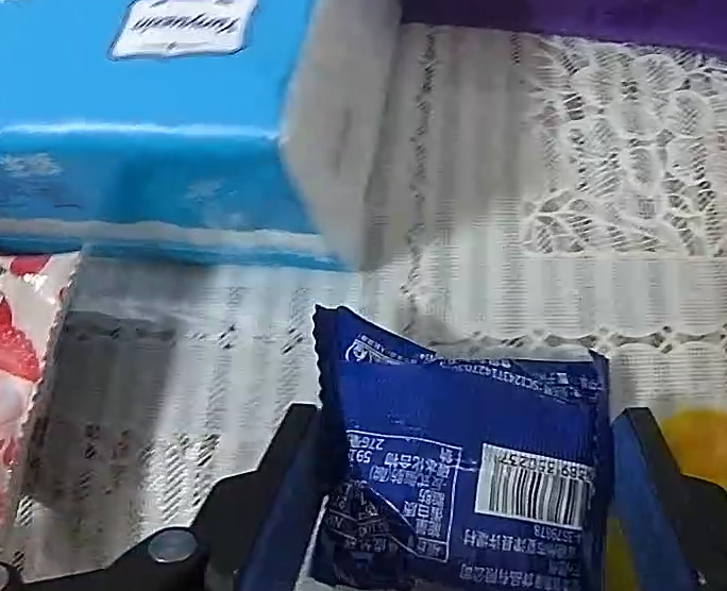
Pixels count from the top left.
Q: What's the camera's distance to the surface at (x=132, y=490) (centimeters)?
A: 14 cm
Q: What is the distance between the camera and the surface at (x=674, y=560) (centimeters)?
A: 7 cm
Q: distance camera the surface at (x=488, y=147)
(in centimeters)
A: 16 cm
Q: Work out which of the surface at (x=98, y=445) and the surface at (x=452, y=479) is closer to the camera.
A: the surface at (x=452, y=479)
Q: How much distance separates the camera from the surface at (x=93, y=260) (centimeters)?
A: 16 cm
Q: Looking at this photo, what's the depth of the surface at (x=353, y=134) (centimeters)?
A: 13 cm
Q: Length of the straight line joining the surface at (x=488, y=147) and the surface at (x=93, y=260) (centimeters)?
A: 11 cm
